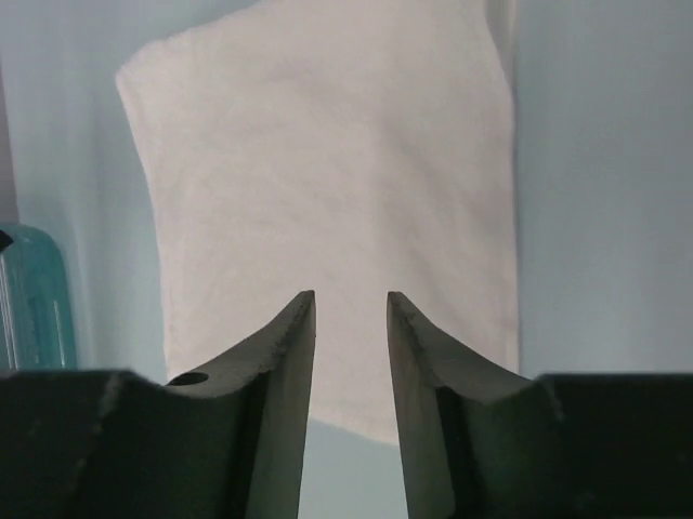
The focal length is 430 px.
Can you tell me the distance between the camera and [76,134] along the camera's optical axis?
491 mm

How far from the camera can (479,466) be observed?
0.05 meters

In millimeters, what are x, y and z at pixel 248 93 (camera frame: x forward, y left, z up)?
(347, 85, 139)

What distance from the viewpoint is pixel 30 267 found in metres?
0.53

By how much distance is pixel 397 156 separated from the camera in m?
0.29

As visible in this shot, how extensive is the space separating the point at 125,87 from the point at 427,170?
0.34 m

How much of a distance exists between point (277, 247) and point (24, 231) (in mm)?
409

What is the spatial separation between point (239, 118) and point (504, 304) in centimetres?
25.7

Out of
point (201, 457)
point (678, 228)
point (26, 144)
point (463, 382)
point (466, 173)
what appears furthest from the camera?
point (26, 144)

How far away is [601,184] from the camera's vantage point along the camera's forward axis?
0.23 meters

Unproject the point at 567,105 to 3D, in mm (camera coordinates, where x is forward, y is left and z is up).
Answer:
(231, -119, 86)

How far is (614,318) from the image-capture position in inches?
9.16

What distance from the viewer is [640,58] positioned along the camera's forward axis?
21.2cm

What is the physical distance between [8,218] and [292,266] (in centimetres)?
50.4

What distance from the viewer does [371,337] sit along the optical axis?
1.034 ft

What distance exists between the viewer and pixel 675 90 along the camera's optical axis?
20.6 centimetres

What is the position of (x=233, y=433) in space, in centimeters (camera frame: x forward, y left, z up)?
(5.8, 1.6, -2.4)

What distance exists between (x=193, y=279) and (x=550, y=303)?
0.32 meters

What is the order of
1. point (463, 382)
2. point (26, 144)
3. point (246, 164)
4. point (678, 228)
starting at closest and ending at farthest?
point (463, 382) → point (678, 228) → point (246, 164) → point (26, 144)

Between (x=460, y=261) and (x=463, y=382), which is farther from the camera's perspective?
(x=460, y=261)

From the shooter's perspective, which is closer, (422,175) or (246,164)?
(422,175)

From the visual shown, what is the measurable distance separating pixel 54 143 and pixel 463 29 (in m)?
0.51

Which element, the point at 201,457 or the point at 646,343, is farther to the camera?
the point at 646,343
